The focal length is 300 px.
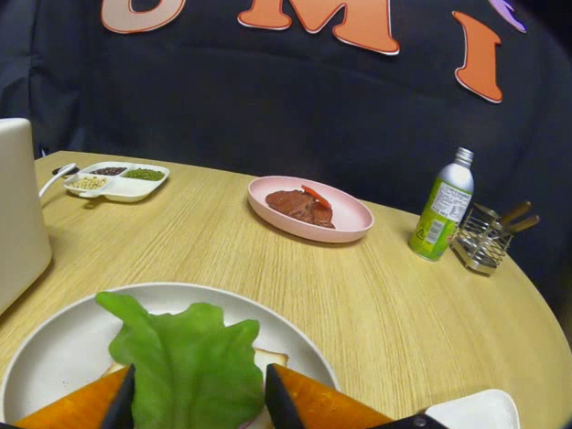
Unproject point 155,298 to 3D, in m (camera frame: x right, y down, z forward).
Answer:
(-0.093, 0.070, 0.193)

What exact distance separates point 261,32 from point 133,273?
0.66m

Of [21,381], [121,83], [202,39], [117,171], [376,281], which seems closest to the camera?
[21,381]

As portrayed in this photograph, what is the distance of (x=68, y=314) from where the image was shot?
143mm

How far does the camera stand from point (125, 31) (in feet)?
1.97

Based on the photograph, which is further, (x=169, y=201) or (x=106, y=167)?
(x=106, y=167)

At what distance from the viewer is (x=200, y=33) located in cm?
59.7

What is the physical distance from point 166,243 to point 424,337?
31.0cm

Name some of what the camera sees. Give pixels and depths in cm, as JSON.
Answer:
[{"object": "leafy greens", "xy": [182, 384], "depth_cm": 11.7}, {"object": "smooth cream plate", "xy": [49, 357], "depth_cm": 12.0}, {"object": "light wood-grain table", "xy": [415, 312], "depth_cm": 30.4}]

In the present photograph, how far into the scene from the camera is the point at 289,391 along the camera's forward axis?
106 millimetres

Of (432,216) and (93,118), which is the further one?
(93,118)

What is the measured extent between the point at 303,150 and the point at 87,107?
0.65 meters

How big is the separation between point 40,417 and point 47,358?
9.3 centimetres

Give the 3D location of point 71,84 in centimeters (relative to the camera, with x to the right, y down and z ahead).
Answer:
(-61.1, -50.2, 67.6)

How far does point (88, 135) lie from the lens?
74.9 cm

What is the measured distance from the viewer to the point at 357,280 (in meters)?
0.34

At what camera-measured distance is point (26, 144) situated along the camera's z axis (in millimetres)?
152

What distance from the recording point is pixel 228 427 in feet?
0.35
